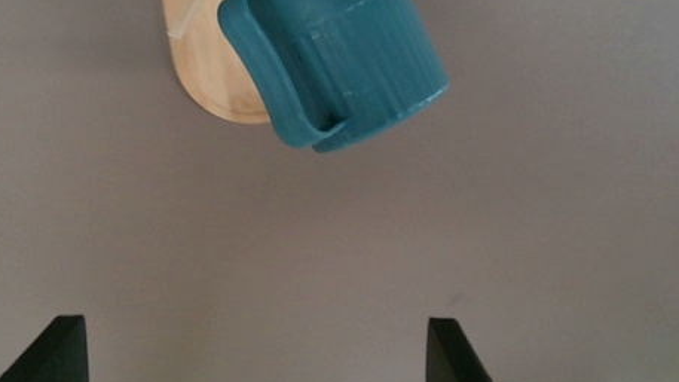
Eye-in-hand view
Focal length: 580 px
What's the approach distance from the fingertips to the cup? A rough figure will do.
approx. 9 cm
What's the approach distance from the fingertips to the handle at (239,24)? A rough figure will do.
approx. 8 cm
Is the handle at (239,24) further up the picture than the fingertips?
yes
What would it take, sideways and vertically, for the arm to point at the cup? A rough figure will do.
right: 2 cm, up: 10 cm
